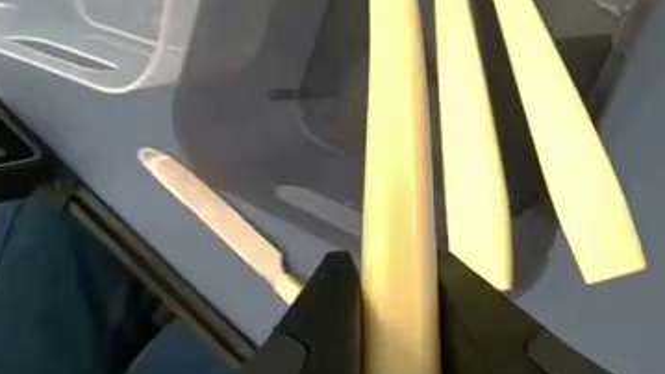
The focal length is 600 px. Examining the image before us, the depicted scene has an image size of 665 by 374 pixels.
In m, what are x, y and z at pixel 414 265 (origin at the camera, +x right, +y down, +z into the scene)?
(0.012, 0.011, 0.085)

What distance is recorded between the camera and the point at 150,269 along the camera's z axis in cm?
33.6

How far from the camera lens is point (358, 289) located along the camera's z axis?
8.5 centimetres

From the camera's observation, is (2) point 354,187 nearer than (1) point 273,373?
No

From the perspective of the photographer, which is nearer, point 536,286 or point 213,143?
point 536,286

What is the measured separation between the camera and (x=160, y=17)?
31.7 centimetres

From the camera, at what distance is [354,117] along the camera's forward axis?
27.7 centimetres

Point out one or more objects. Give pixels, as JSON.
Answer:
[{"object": "pale yellow utensil", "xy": [399, 128]}]

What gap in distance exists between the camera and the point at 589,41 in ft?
0.780

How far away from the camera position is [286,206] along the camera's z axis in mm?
301

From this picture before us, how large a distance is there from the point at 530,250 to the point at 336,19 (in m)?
0.135

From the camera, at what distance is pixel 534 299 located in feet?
0.867

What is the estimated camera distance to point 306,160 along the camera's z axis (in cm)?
29.2

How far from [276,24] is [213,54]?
3.9 centimetres

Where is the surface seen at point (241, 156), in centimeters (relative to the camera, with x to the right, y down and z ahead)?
(-4.6, -1.5, 30.6)

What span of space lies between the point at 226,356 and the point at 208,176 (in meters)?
0.097

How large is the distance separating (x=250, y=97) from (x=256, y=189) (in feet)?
0.152

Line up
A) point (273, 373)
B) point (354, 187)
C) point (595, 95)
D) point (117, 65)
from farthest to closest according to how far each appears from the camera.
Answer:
point (117, 65), point (354, 187), point (595, 95), point (273, 373)
